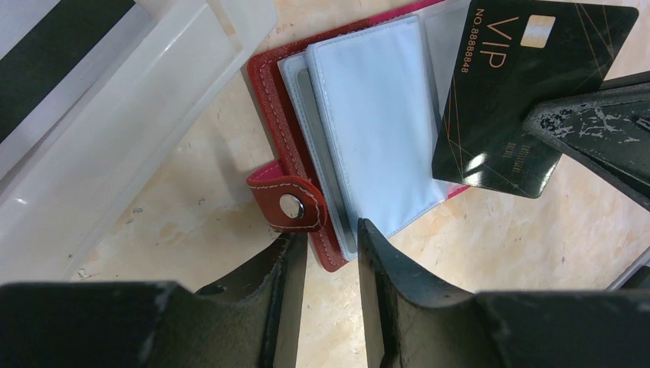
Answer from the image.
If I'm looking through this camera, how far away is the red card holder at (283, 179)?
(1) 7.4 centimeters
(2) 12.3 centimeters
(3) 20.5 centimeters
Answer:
(2)
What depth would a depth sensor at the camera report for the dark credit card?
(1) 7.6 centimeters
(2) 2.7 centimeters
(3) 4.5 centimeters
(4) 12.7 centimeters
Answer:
(4)
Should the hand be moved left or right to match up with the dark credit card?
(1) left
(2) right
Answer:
(2)
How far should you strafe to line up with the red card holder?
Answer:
Left by 1.8 centimeters.
